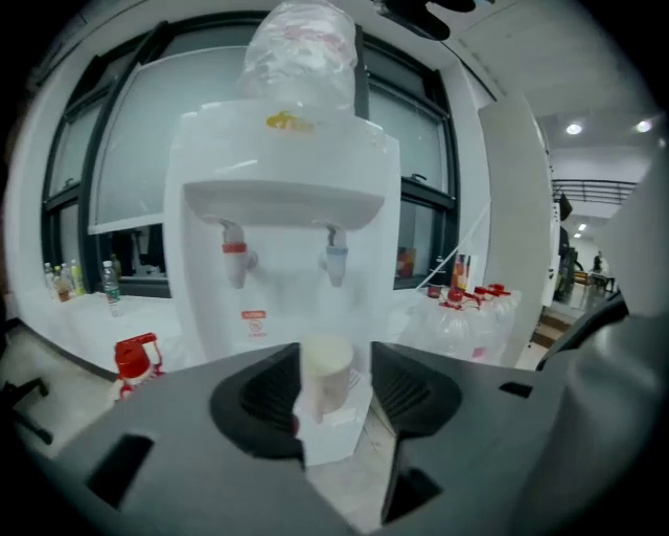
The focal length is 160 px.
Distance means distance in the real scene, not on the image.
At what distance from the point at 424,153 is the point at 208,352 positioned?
1496 millimetres

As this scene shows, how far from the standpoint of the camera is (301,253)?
0.204 m

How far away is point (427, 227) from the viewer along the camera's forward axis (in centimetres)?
128.0

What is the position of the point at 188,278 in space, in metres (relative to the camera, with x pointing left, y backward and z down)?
(0.166, -0.141, 0.013)

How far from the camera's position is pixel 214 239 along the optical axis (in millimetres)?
158

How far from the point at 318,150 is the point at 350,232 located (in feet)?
0.366

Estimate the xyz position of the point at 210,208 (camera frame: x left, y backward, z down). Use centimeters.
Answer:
(14.1, -14.6, -6.7)

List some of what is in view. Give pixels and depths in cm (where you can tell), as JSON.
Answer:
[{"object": "water dispenser", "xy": [283, 199]}, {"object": "red tap", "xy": [237, 261], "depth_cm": 13.9}, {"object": "large clear bottle", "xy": [300, 51]}, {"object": "blue tap", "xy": [336, 255], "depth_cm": 16.4}]

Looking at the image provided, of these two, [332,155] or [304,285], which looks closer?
[332,155]

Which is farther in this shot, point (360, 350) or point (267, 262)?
point (360, 350)

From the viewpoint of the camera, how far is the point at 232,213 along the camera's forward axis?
0.524 feet

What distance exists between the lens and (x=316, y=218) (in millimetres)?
193

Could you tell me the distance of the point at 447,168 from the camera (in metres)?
0.977

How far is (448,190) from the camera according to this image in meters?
1.009

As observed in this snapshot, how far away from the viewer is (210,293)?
0.166 meters

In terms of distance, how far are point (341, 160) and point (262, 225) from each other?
0.121m

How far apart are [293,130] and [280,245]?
0.136m

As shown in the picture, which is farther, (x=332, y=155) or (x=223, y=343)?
(x=223, y=343)
